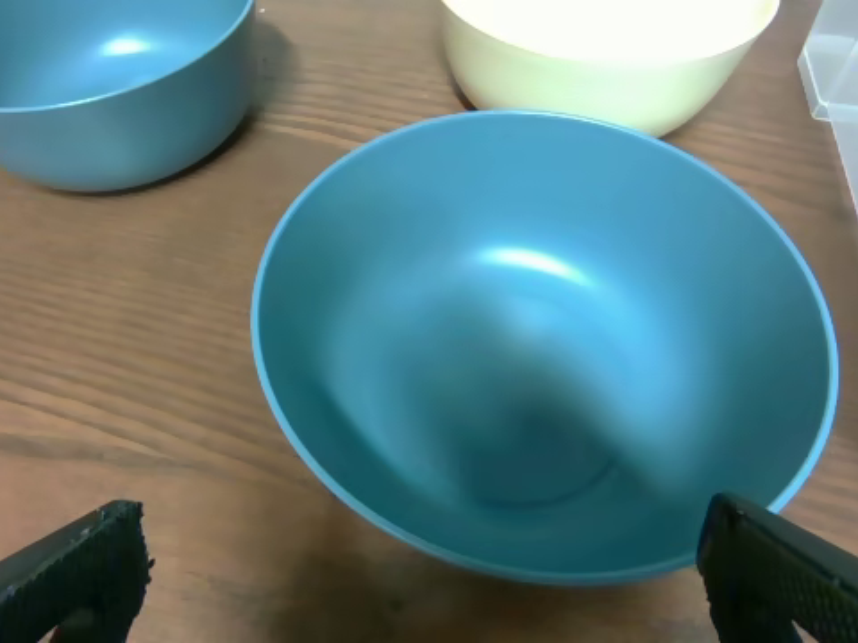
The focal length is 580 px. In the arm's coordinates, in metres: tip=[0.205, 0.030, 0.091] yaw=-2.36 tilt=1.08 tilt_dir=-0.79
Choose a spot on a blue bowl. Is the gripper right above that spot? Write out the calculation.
Blue bowl: at (544, 345)
Spot straight below the gripper: (407, 623)
Gap right in the image: about 0.053 m
Gap up in the image: about 0.098 m
Image right, in the arm's axes = (cos(yaw), sin(yaw)) = (cos(-2.36), sin(-2.36)) = (-0.710, -0.704)
Image up, in the arm's axes = (-sin(yaw), cos(yaw)) = (0.704, -0.710)
Move = gap right * image right + gap up * image up = 0.053 * (-0.710, -0.704) + 0.098 * (0.704, -0.710) = (0.031, -0.107) m
Target = tip + move = (0.205, 0.030) + (0.031, -0.107) = (0.236, -0.077) m
Length of the move = sqrt(0.031^2 + (-0.107)^2) = 0.111 m
Lined up (within 0.02 m)? 0.111 >= 0.02, so no
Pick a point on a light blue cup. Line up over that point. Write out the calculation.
Light blue cup: at (47, 74)
Spot straight below the gripper: (407, 623)
Gap right in the image: about -0.210 m
Gap up in the image: about 0.281 m
Image right, in the arm's axes = (cos(yaw), sin(yaw)) = (cos(-2.36), sin(-2.36)) = (-0.710, -0.704)
Image up, in the arm's axes = (-sin(yaw), cos(yaw)) = (0.704, -0.710)
Move = gap right * image right + gap up * image up = -0.210 * (-0.710, -0.704) + 0.281 * (0.704, -0.710) = (0.347, -0.052) m
Target = tip + move = (0.205, 0.030) + (0.347, -0.052) = (0.552, -0.022) m
Length of the move = sqrt(0.347^2 + (-0.052)^2) = 0.351 m
Already lined up (within 0.02 m)? 0.351 >= 0.02, so no
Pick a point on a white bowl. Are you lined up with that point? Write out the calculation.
White bowl: at (628, 61)
Spot straight below the gripper: (407, 623)
Gap right in the image: about 0.090 m
Gap up in the image: about 0.198 m
Image right, in the arm's axes = (cos(yaw), sin(yaw)) = (cos(-2.36), sin(-2.36)) = (-0.710, -0.704)
Image up, in the arm's axes = (-sin(yaw), cos(yaw)) = (0.704, -0.710)
Move = gap right * image right + gap up * image up = 0.090 * (-0.710, -0.704) + 0.198 * (0.704, -0.710) = (0.075, -0.204) m
Target = tip + move = (0.205, 0.030) + (0.075, -0.204) = (0.280, -0.174) m
Length of the move = sqrt(0.075^2 + (-0.204)^2) = 0.217 m
Lined up (within 0.02 m)? 0.217 >= 0.02, so no
